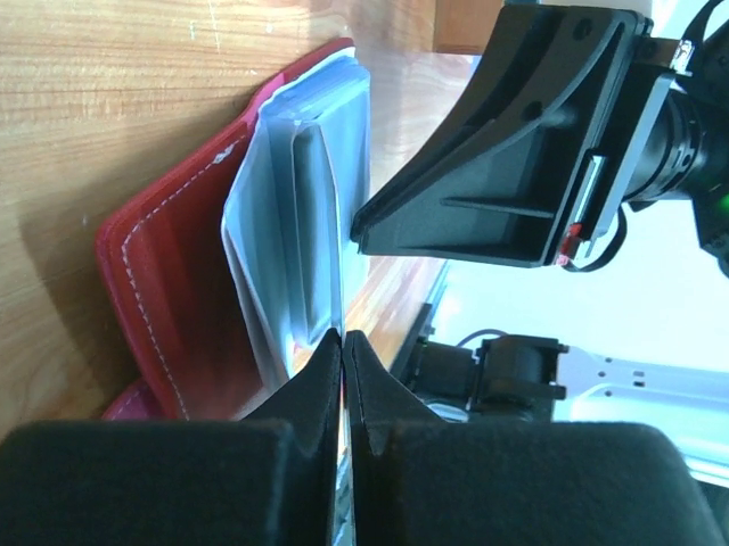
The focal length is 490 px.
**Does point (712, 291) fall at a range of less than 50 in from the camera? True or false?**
True

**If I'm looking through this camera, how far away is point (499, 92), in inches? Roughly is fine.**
8 in

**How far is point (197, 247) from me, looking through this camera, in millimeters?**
115 mm

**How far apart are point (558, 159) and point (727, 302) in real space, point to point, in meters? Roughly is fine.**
0.67 m

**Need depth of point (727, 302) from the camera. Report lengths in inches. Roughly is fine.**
28 in

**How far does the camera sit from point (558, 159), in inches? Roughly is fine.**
8 in

